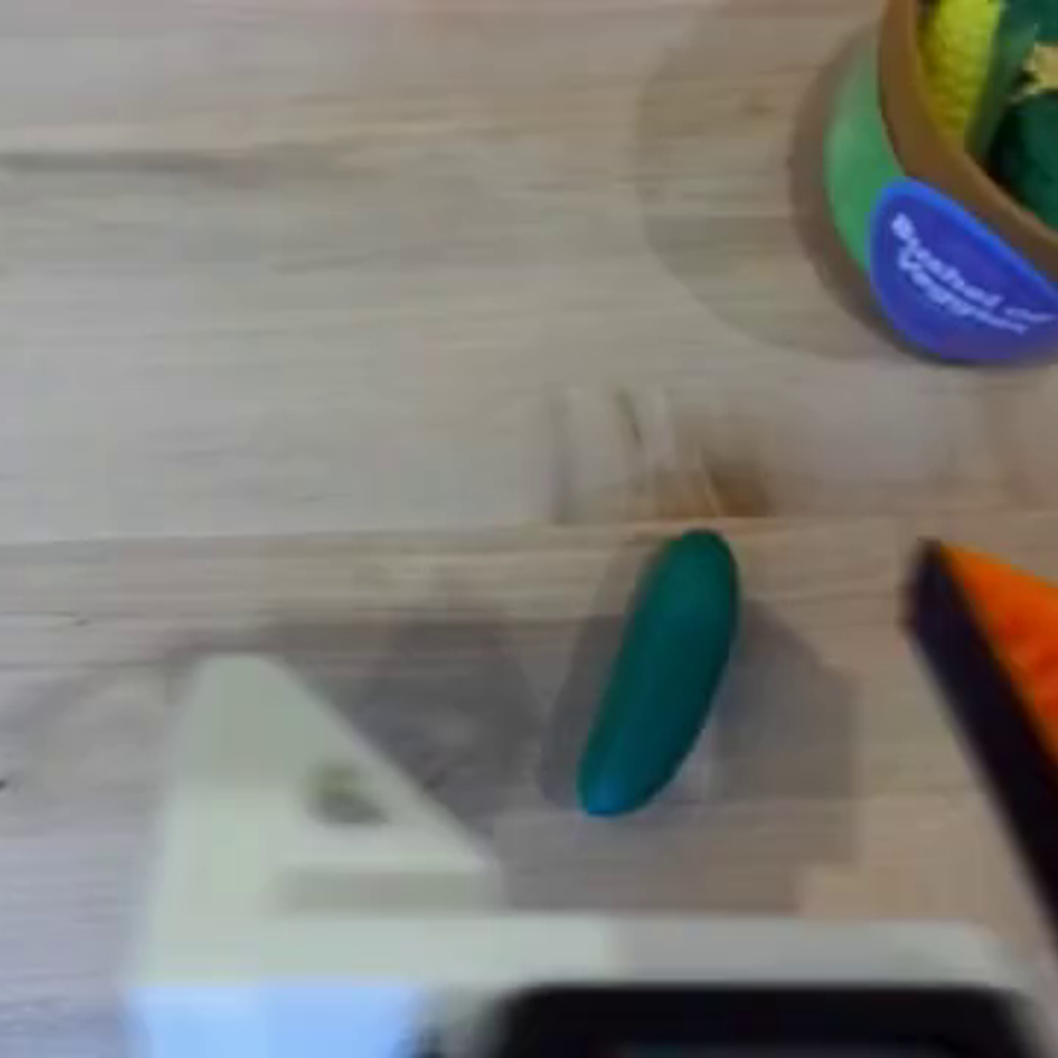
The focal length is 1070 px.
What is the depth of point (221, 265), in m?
0.36
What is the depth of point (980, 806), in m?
0.34
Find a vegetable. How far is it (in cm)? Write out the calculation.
Location: (659, 674)
Opposite edges: (619, 814), (714, 536)
Apparent size = √((714 - 619)² + (814 - 536)²) = 294 px
Physical size ≈ 8.7 cm
Depth = focal length · physical size / apparent size = 1070 · 8.7 / 294 = 31.7 cm
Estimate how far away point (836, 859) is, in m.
0.34
